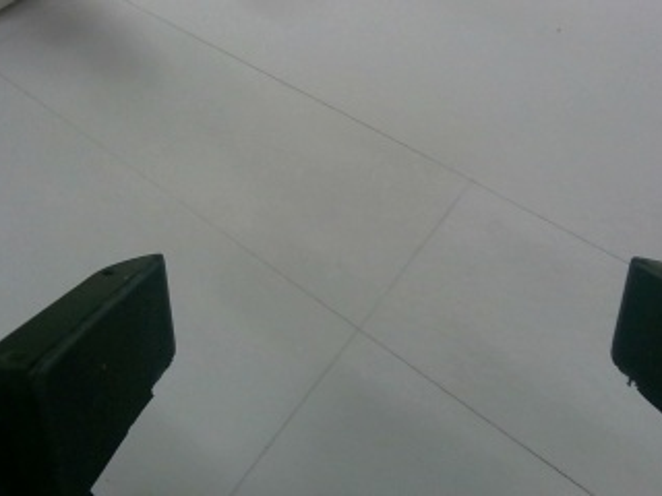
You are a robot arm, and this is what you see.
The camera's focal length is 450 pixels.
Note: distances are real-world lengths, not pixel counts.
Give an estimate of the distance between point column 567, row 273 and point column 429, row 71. about 0.137 m
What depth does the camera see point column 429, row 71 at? about 0.254 m
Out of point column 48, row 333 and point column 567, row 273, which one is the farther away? point column 567, row 273
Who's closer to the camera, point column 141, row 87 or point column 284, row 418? point column 284, row 418
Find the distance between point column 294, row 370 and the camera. about 0.184 m
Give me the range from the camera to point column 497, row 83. about 0.245 m
